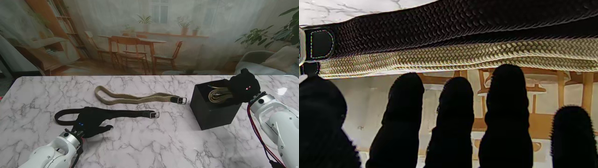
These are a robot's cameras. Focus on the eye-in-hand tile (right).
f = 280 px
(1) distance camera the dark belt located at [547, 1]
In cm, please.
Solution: 17 centimeters.
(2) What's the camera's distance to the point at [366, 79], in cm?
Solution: 79 centimeters.
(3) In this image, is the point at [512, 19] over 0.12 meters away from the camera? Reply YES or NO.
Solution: YES.
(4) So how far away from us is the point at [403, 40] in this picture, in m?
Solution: 0.22 meters.
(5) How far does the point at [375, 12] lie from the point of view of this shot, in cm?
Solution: 24 centimeters.
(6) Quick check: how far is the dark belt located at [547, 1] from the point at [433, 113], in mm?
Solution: 559 millimeters.
